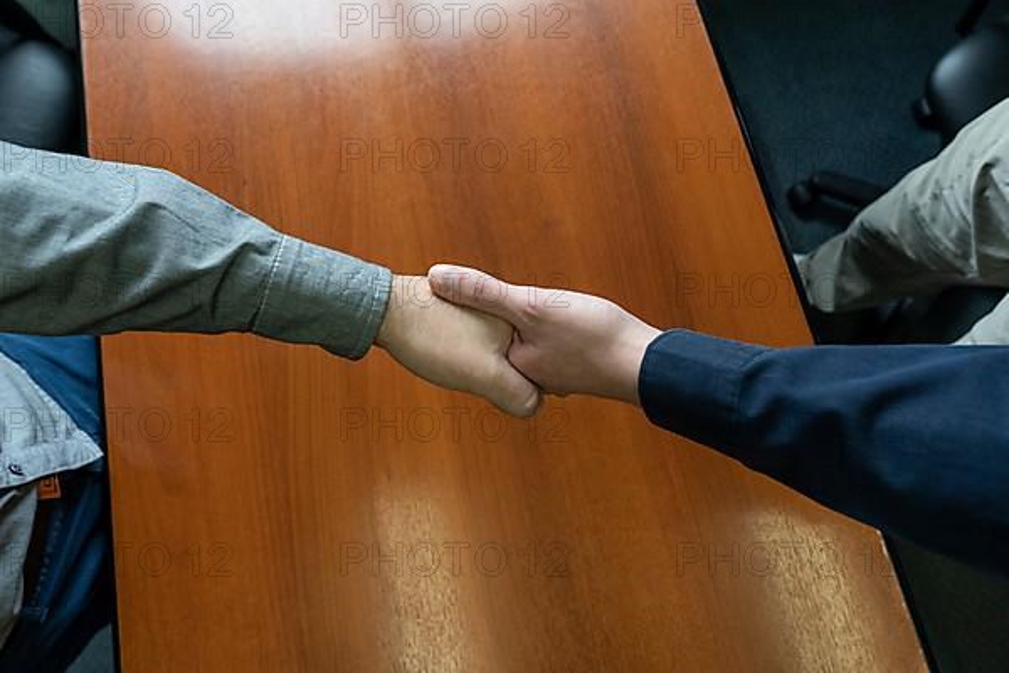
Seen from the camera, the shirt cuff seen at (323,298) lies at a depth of 85.0cm.
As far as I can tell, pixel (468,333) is 92.7cm from the camera.
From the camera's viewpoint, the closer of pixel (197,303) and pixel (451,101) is pixel (197,303).
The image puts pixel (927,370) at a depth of 74.4cm.
